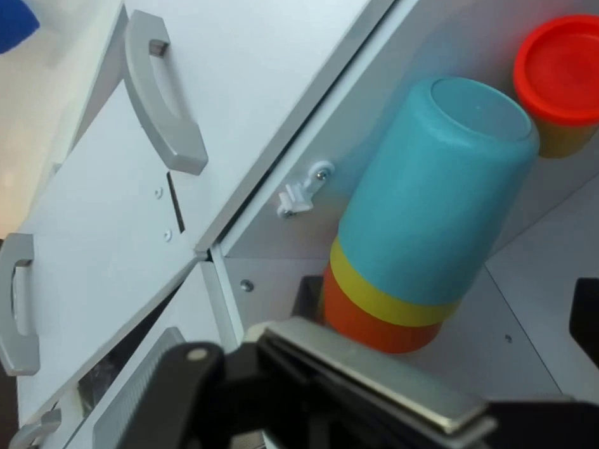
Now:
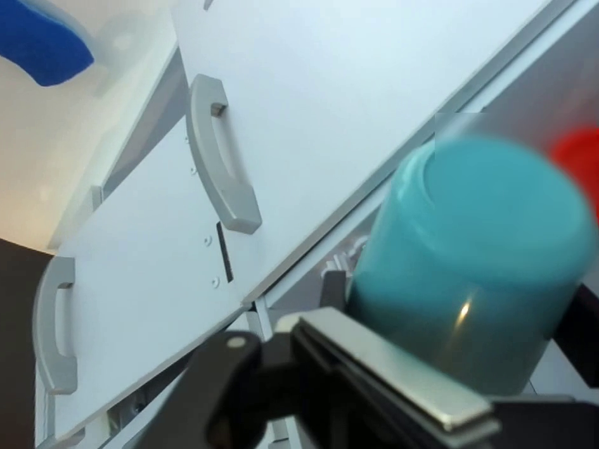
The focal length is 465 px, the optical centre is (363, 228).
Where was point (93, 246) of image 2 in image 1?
[50, 219]
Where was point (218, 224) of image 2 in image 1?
[168, 174]
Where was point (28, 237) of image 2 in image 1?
out of view
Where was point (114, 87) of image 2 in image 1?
[66, 56]
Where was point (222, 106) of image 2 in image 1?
[164, 44]
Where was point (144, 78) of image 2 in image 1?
[97, 43]
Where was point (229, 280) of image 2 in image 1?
[181, 231]
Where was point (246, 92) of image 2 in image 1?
[187, 24]
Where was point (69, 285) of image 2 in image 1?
[28, 262]
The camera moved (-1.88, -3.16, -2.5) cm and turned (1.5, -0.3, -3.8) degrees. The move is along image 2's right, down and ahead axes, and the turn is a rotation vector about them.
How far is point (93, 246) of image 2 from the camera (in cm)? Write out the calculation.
In image 1: (50, 219)
Lens distortion: small
With the camera's turn undone = (50, 219) rotated by (-1.5, 0.3, 3.8) degrees = (55, 211)
Parallax in x = 55 - 93 = -38 px
Pixels from centre = 55 - 363 = -308 px
Depth = (focal length * move right - pixels from centre * move ahead) / parallax = (465 * (-1.88) - (-308) * (-2.5)) / (-38) = (-874.2 - 770) / (-38) = -1644.2 / (-38) = 43.3 cm
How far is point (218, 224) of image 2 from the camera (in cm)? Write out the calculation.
In image 1: (168, 174)
Lens distortion: small
With the camera's turn undone = (168, 174) rotated by (-1.5, 0.3, 3.8) degrees = (175, 174)
Parallax in y = 174 - 224 = -50 px
Pixels from centre = 174 - 228 = -54 px
Depth = (focal length * move down - pixels from centre * move ahead) / parallax = (465 * (-3.16) - (-54) * (-2.5)) / (-50) = (-1469.4 - 135) / (-50) = -1604.4 / (-50) = 32.1 cm
